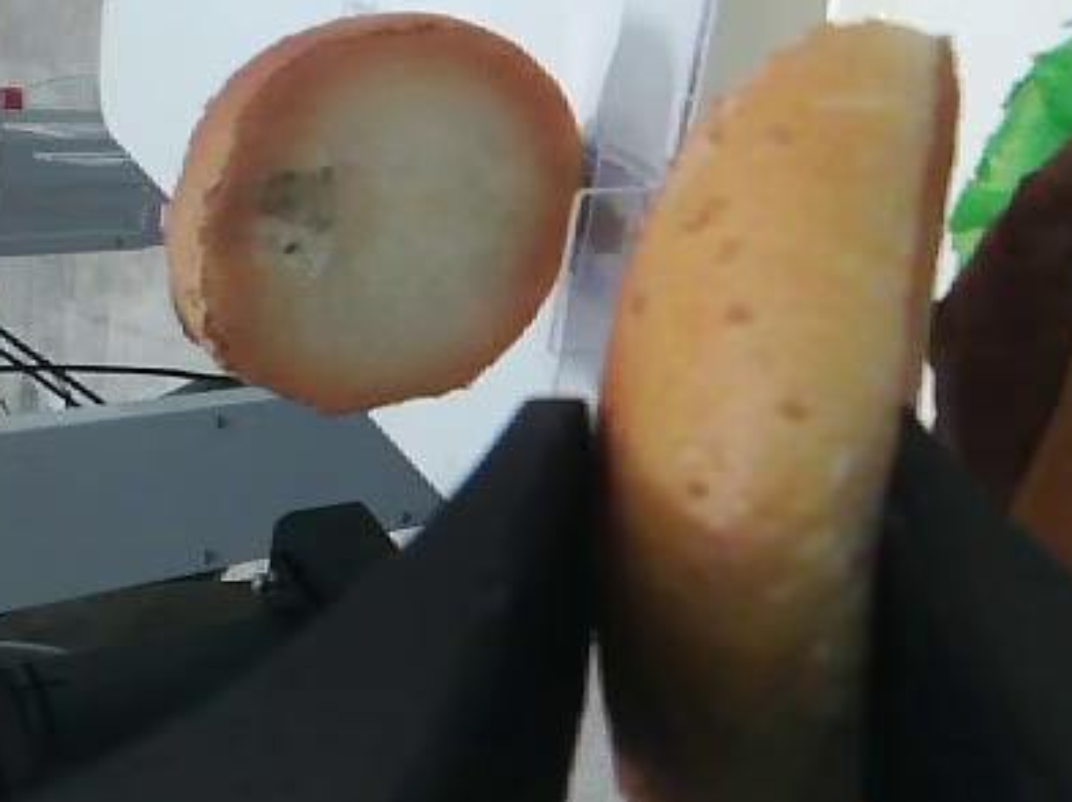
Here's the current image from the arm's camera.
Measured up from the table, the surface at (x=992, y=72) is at 0.0 cm.
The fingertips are 12.3 cm off the table.
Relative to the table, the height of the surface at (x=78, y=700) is 9.7 cm.
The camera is 19.9 cm above the table.
